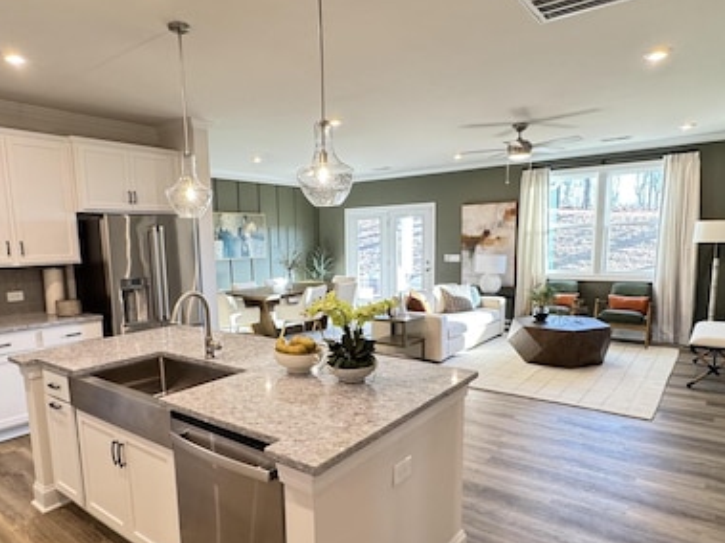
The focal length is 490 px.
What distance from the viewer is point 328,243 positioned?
1052 centimetres

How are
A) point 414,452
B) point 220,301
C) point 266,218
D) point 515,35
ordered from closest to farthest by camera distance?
point 414,452, point 515,35, point 220,301, point 266,218

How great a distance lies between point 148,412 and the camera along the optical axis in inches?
78.3

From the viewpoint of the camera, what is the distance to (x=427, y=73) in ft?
12.4

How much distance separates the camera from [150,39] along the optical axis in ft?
9.70

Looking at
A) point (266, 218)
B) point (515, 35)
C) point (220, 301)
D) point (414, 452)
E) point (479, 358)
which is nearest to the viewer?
point (414, 452)

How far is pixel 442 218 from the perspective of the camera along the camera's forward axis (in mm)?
8953

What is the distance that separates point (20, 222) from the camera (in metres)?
3.89

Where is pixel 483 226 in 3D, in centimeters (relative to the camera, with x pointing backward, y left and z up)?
(-845, -198, 70)

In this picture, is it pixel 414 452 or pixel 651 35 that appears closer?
pixel 414 452

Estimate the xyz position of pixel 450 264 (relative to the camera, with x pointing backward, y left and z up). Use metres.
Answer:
(-8.92, -1.53, 0.07)

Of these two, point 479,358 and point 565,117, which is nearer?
point 565,117

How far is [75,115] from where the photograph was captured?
455 cm

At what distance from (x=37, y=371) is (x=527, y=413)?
3.74 m

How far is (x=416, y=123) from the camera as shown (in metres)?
5.37

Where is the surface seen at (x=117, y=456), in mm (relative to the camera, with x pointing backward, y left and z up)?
(-2173, 1167, -880)

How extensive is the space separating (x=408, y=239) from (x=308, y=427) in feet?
26.2

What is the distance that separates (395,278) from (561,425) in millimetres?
5879

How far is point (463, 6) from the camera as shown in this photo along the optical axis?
8.93ft

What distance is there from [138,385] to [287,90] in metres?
2.57

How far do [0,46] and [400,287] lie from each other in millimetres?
7522

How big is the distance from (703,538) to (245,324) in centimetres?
655

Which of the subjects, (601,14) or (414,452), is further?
(601,14)
